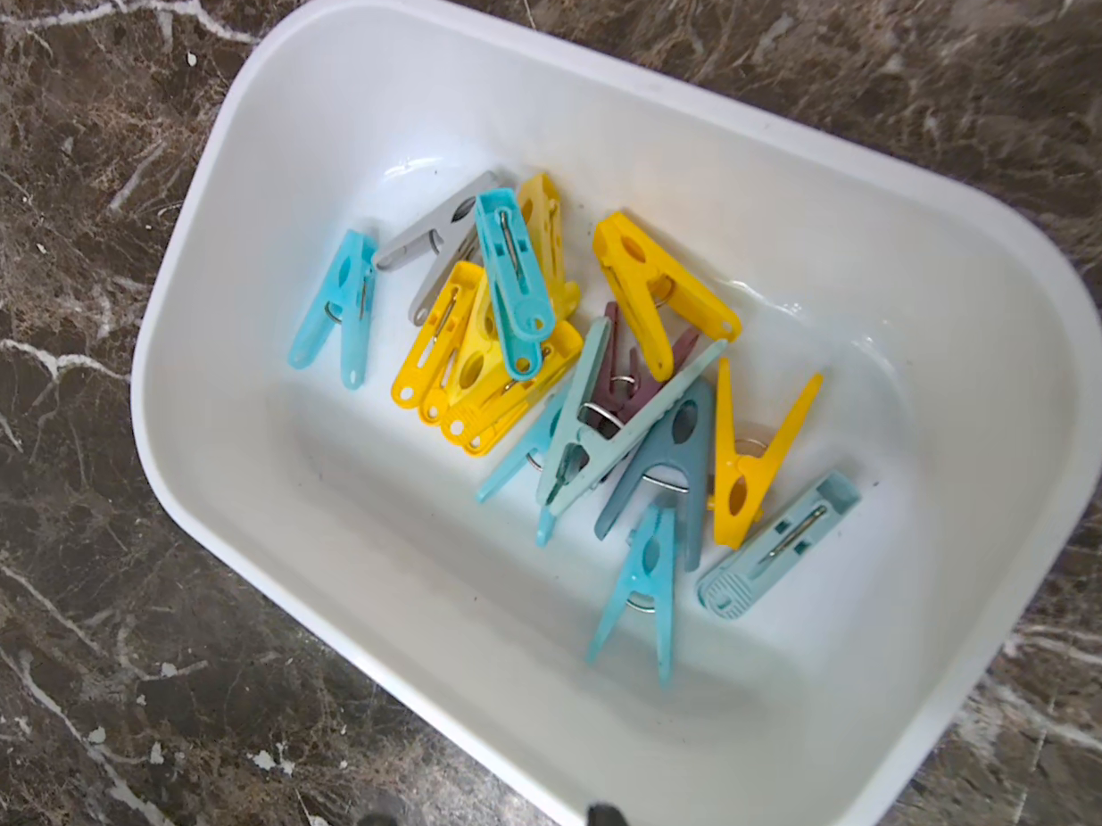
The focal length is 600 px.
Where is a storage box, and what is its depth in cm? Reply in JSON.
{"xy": [229, 276], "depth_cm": 21.2}
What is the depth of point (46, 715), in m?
0.311
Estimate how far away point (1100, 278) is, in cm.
16.9
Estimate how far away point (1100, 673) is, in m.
0.170
